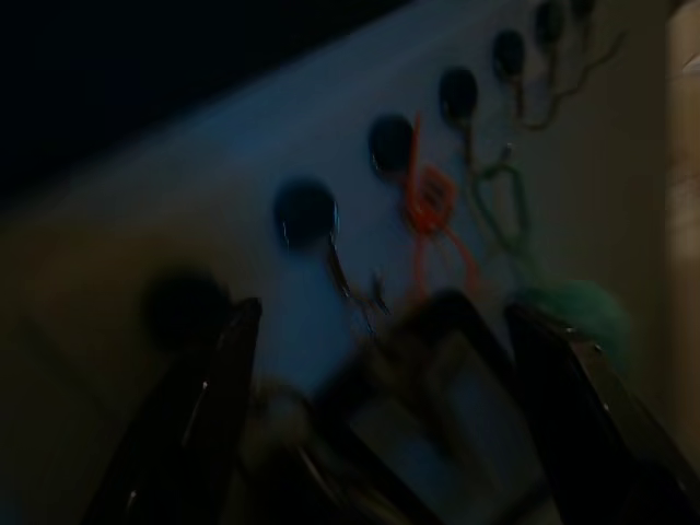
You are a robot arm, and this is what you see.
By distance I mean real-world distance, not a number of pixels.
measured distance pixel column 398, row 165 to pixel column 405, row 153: 0.2 in
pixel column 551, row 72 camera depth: 7.4 in
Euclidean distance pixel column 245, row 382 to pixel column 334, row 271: 1.8 in
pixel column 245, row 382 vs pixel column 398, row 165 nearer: pixel column 245, row 382
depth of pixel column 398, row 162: 5.6 in
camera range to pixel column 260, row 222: 4.6 in
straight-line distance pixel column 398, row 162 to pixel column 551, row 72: 3.9 in
